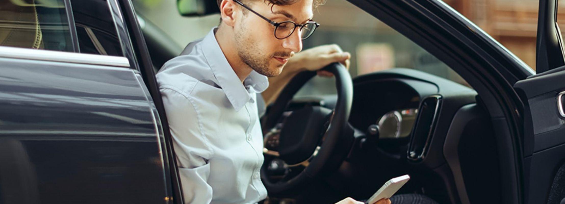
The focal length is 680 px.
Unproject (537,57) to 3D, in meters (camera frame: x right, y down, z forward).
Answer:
(0.63, -0.11, 1.68)

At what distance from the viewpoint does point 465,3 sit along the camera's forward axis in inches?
507

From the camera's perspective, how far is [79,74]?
1302 millimetres

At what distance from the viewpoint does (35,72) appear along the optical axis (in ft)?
4.10

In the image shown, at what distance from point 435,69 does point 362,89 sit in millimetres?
8885

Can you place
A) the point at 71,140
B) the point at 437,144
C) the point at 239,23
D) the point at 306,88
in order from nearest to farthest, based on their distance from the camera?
1. the point at 71,140
2. the point at 239,23
3. the point at 437,144
4. the point at 306,88

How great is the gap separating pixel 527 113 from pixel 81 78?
106cm

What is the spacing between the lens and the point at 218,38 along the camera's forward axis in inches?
67.7

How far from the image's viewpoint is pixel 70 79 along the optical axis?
1284 millimetres

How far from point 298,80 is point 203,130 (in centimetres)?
108

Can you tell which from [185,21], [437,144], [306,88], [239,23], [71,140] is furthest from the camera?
[306,88]

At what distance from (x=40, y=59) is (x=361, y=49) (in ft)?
37.8

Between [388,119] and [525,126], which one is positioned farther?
[388,119]

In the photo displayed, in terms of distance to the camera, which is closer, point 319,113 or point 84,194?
point 84,194

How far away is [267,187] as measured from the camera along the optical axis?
2.36m

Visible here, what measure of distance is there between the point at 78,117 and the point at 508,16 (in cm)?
1313

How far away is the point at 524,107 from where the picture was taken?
1698mm

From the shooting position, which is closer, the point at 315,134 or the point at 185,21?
the point at 315,134

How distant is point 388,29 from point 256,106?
458 inches

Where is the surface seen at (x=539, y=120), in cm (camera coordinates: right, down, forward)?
(61, 4, 162)

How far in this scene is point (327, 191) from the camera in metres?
2.42

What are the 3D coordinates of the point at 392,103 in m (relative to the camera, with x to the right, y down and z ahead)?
(0.39, 0.00, 2.40)

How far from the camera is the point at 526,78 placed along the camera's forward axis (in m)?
1.70
